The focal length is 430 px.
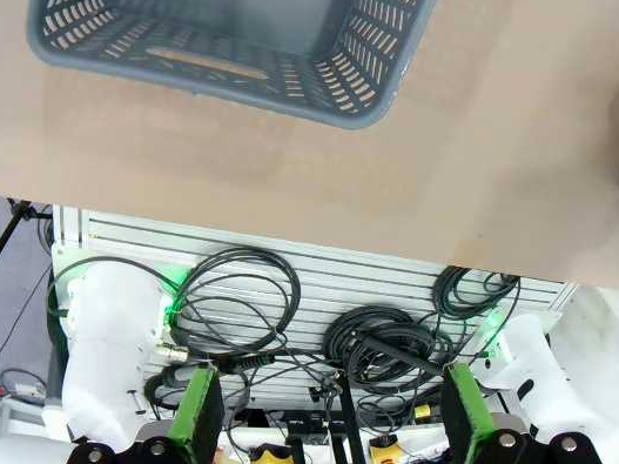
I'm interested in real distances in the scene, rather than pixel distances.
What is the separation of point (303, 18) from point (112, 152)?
213 mm

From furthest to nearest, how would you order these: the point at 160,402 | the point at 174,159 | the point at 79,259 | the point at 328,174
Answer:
1. the point at 160,402
2. the point at 79,259
3. the point at 328,174
4. the point at 174,159

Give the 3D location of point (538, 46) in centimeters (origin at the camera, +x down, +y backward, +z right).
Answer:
(-19.0, -35.8, 23.0)

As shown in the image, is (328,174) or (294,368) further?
(294,368)

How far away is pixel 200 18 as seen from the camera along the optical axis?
307mm

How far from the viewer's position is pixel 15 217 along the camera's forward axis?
88.6cm

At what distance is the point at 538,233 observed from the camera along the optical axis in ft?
1.690

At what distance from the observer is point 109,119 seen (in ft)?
1.149

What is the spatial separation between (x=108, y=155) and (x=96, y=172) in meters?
0.023

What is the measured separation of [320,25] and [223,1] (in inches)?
3.23

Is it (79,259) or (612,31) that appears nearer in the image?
(612,31)

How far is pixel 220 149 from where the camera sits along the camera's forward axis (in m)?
0.388

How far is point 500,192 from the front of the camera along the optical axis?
0.465 meters

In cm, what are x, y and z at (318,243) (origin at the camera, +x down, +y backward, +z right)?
(1.3, -47.1, 1.0)

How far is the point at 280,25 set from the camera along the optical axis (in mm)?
322

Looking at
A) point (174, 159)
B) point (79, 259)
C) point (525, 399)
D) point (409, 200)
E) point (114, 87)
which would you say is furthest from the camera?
point (525, 399)

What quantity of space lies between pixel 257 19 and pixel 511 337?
790mm

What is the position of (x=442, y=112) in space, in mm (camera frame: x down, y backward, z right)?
(-119, -394, 130)

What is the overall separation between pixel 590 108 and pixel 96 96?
524 mm

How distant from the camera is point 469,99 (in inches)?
15.32

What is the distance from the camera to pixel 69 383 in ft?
1.491

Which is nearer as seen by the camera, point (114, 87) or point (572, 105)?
point (114, 87)

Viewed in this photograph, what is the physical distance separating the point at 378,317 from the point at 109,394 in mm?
479
